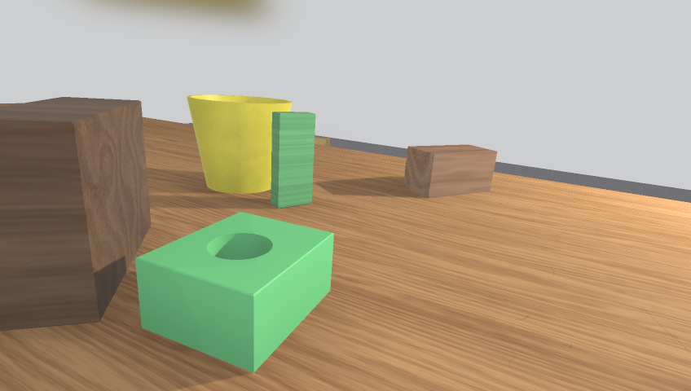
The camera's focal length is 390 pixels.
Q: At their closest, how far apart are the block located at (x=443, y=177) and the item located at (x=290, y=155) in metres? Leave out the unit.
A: 0.111
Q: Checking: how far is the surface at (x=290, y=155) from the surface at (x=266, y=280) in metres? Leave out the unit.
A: 0.171
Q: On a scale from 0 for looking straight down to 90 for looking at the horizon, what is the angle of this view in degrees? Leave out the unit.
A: 73
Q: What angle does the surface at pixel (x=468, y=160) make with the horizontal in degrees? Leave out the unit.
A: 90
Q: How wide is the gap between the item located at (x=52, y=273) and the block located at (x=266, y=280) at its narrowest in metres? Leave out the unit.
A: 0.018
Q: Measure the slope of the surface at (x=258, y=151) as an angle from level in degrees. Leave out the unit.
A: 80
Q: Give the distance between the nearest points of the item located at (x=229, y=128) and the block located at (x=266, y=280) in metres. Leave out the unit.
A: 0.126
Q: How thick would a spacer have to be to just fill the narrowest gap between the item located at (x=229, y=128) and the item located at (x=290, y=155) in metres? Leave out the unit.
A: 0.021
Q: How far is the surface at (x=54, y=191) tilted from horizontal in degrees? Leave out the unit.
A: 90
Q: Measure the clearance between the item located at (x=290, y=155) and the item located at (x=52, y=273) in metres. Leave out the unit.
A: 0.090
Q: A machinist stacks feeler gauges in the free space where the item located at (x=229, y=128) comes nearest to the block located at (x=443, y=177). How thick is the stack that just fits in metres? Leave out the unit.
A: 0.118
